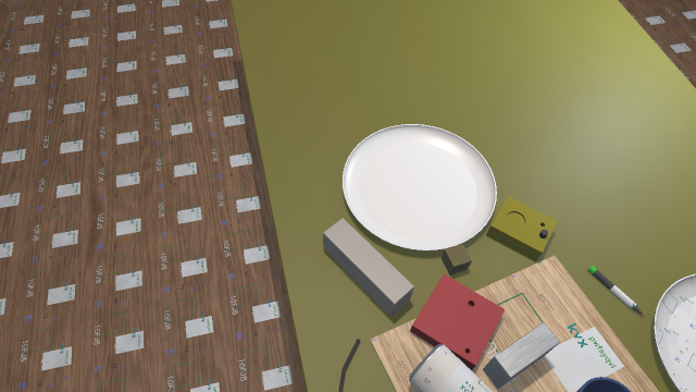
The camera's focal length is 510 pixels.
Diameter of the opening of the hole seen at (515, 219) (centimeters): 3 cm
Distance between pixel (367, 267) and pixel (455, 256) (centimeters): 14 cm
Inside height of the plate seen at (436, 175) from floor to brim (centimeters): 2 cm
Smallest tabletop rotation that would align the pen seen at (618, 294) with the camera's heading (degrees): 40 degrees
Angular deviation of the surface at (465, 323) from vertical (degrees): 90 degrees
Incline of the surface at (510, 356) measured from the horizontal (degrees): 0 degrees
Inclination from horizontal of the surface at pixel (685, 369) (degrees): 0 degrees
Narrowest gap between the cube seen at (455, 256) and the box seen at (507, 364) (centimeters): 13 cm
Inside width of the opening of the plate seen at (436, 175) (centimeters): 25 cm
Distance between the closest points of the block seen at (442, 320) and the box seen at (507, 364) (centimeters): 1 cm
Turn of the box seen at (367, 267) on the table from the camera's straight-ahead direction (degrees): 44 degrees
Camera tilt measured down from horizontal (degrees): 56 degrees
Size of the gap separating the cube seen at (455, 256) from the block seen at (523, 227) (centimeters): 6 cm
